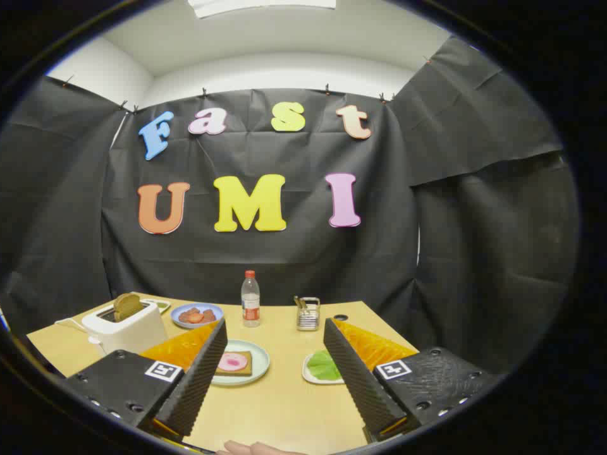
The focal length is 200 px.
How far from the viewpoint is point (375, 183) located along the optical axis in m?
1.043

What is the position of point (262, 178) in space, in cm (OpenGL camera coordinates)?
(-20.0, 28.4, -98.4)

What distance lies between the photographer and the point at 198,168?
93.6 cm

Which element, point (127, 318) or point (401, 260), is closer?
point (127, 318)

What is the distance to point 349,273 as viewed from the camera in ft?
3.393

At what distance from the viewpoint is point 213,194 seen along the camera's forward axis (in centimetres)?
94.8

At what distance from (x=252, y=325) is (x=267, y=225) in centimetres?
54.9

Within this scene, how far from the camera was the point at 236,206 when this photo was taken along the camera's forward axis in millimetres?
964

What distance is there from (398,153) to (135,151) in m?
1.607

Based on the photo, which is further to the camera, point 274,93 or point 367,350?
point 274,93

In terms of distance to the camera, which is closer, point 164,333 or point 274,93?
point 164,333

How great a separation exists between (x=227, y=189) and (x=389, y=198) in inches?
33.47

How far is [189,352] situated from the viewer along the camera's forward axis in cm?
7.8

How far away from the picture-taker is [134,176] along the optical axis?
2.798ft

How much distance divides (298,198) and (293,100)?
28.56 inches

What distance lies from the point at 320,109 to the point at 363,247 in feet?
3.153

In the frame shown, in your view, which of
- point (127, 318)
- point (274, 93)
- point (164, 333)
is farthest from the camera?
point (274, 93)

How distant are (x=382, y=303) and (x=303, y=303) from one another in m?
0.664

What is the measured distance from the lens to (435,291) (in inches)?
31.78

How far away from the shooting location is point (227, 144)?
3.145ft

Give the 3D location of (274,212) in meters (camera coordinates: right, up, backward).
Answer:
(-0.140, 0.084, -0.990)

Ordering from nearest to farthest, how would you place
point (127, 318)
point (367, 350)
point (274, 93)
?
point (367, 350) → point (127, 318) → point (274, 93)

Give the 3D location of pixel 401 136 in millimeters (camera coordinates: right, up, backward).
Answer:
(635, 648, -1046)
